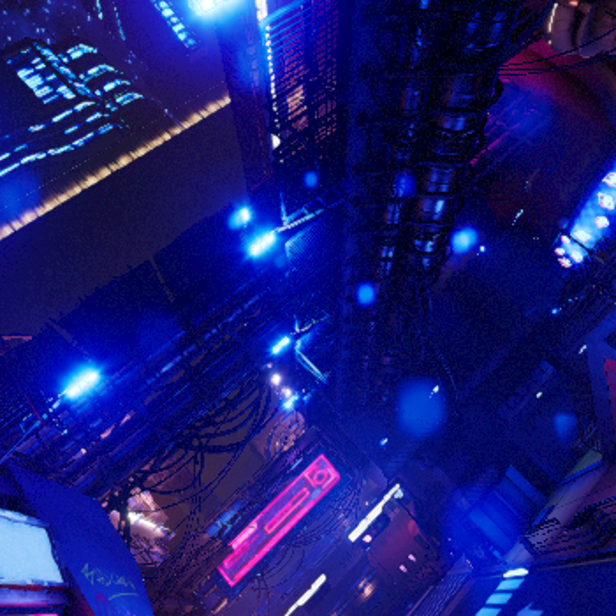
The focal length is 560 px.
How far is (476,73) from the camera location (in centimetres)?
1244

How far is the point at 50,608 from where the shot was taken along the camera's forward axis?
45.7 feet

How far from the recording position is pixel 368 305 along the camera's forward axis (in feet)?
73.3

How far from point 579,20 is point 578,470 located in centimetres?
2445

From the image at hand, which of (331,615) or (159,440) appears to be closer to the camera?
(159,440)

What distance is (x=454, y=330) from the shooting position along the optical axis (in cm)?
3988

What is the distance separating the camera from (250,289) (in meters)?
28.2

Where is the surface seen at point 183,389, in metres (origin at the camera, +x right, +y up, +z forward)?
(-5.66, -3.55, 27.14)

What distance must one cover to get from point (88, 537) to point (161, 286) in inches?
423

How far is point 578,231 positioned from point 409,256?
73.7ft

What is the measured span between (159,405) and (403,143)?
1767cm

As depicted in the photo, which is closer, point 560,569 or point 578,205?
point 560,569

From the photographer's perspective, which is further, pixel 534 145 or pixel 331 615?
pixel 331 615

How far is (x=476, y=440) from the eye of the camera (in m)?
38.1

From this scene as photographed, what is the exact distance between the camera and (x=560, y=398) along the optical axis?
3706 cm

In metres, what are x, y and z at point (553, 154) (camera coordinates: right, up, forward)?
(16.18, 10.21, 35.21)

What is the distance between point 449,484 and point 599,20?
27.8 metres

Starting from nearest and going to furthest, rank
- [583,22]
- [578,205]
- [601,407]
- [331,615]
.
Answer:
[583,22], [601,407], [578,205], [331,615]

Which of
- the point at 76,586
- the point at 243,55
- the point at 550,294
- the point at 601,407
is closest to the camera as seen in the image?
the point at 76,586

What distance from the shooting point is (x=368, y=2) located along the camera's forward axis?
1053cm

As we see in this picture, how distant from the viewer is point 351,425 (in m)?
36.5

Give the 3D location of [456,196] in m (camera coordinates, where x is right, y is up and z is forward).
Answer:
(4.73, 3.60, 17.30)

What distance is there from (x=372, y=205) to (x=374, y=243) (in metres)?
3.39
